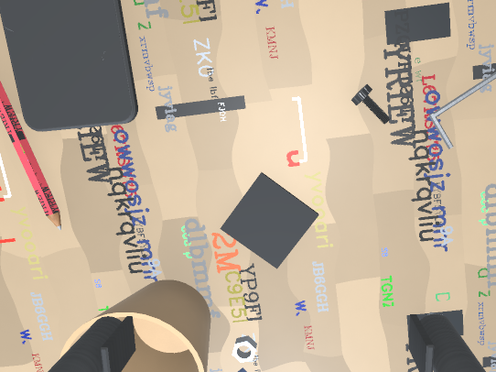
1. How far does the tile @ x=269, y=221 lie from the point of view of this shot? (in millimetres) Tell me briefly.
320 mm or so.
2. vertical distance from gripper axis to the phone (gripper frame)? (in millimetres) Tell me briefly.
102 mm up relative to the gripper axis.
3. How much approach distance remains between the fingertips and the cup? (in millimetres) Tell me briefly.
Looks like 164 mm.
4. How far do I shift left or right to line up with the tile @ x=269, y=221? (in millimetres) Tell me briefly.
From here, 12 mm left.
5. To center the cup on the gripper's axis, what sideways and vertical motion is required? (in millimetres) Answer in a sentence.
The move is 95 mm left and 110 mm down.
